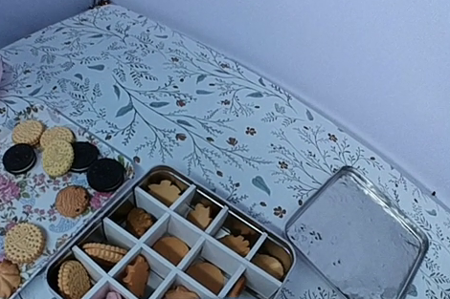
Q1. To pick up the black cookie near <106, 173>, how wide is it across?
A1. roughly 1.8 inches

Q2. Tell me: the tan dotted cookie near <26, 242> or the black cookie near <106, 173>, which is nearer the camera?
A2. the tan dotted cookie

